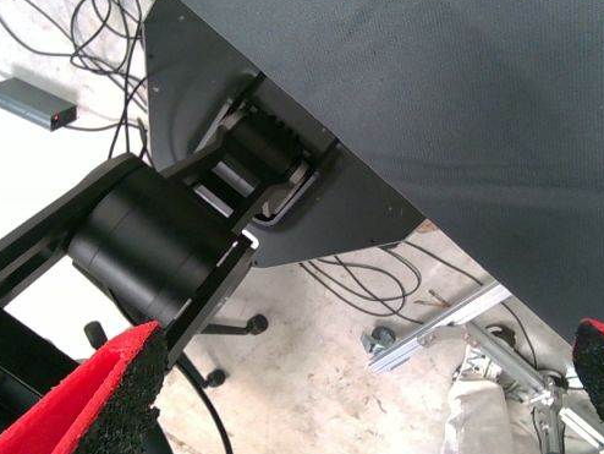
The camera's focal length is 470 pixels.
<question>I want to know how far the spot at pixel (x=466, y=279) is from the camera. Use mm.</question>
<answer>1279 mm</answer>
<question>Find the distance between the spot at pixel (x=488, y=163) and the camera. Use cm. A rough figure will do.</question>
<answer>18 cm</answer>
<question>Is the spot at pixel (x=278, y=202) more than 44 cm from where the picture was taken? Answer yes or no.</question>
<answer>yes</answer>
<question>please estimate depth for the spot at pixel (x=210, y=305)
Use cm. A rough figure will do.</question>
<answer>44 cm</answer>
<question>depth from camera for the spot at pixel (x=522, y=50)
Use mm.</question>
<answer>154 mm</answer>
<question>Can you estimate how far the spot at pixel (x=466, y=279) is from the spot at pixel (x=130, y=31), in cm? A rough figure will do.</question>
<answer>109 cm</answer>
